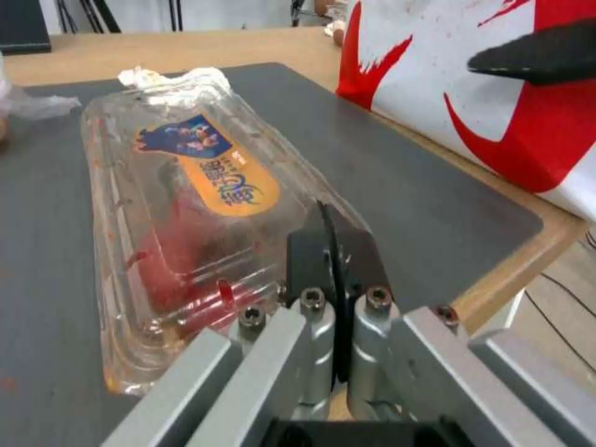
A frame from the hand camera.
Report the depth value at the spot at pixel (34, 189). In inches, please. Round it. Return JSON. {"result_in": 8}
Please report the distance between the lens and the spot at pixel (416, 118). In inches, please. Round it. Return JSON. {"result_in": 11}
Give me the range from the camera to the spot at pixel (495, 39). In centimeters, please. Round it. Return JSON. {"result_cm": 20}
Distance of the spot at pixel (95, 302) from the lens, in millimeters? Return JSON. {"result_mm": 143}
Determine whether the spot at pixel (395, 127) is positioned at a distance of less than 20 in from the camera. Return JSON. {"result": true}
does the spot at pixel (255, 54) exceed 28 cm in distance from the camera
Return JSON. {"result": true}
